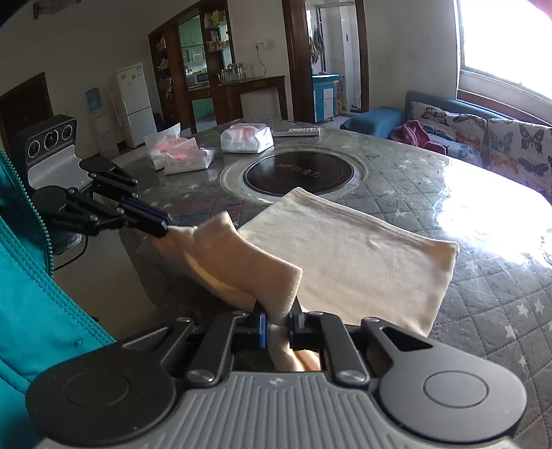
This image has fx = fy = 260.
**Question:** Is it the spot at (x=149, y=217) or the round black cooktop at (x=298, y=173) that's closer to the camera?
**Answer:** That would be the spot at (x=149, y=217).

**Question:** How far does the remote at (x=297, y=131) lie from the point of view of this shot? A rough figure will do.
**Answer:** About 73 centimeters from the camera.

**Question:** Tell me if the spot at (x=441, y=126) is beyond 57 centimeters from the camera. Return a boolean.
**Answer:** True

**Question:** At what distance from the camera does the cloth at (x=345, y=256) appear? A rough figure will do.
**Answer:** Somewhere near 31 centimeters.

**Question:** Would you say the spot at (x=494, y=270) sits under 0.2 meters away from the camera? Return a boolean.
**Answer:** False

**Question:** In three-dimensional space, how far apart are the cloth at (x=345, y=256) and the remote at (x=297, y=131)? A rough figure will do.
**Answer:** It comes to 54 centimeters.

